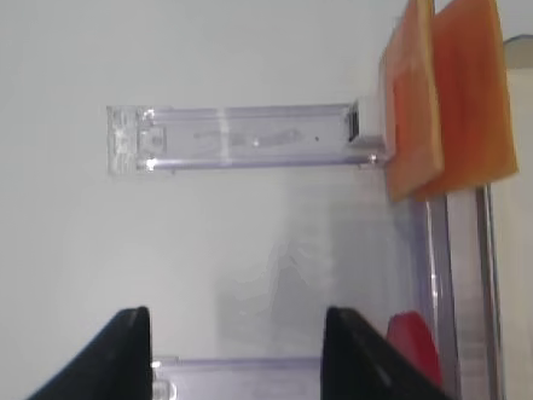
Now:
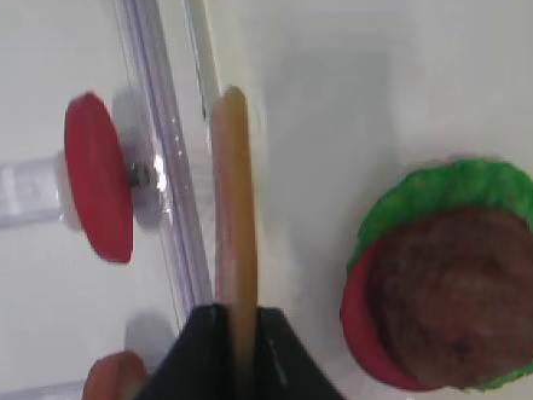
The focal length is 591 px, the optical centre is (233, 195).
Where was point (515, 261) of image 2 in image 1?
out of view
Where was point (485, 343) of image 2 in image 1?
out of view
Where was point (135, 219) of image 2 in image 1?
out of view
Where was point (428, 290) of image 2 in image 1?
out of view
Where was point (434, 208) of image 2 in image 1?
out of view
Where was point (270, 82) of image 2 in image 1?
out of view
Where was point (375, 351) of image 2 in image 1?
out of view
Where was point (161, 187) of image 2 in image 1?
out of view
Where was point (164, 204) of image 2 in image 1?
out of view
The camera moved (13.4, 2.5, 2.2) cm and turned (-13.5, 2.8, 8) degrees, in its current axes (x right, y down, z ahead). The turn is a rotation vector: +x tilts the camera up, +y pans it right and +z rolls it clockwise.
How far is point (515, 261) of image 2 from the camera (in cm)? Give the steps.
In image 1: out of view, so can't triangulate
Depth ≈ 27.8 cm
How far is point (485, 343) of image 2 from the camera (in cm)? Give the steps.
In image 1: out of view, so can't triangulate
Depth ≈ 28.0 cm
